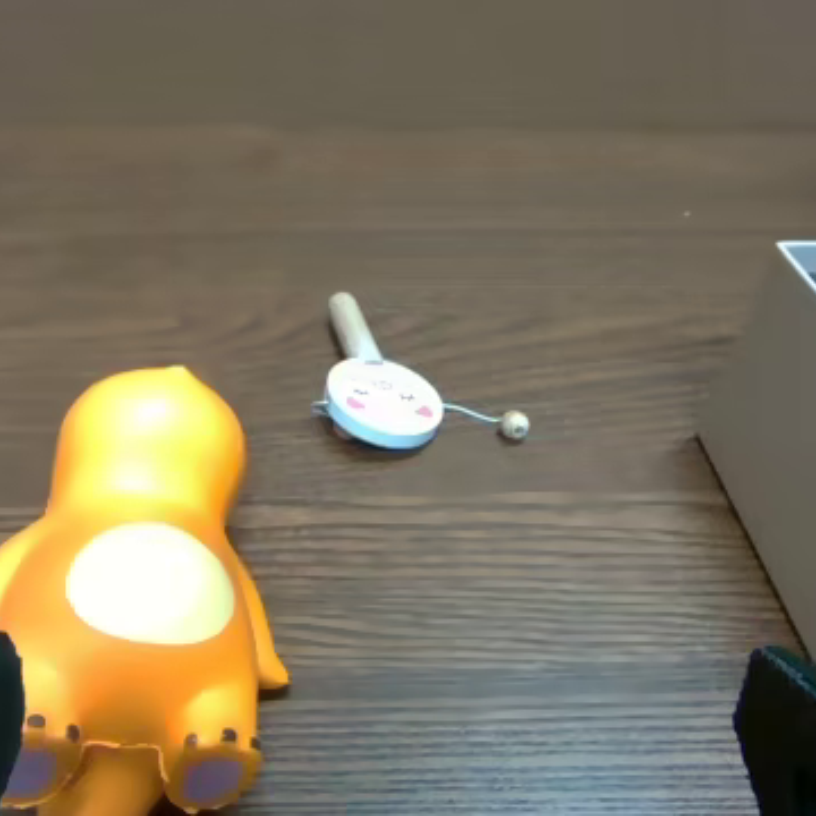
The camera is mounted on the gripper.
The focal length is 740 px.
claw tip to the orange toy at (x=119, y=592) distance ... 4 inches
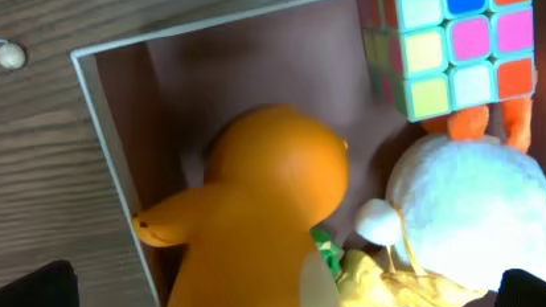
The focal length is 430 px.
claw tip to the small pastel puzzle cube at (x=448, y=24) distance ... 5 inches
